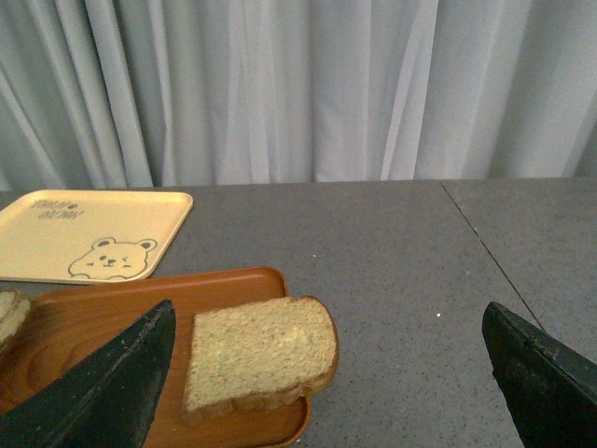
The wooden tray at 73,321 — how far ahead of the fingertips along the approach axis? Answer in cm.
22.9 cm more.
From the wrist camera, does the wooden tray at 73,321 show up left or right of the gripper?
The wooden tray at 73,321? left.
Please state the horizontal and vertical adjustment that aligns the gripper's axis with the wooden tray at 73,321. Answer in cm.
It's 26.2 cm to the left and 22.8 cm down.
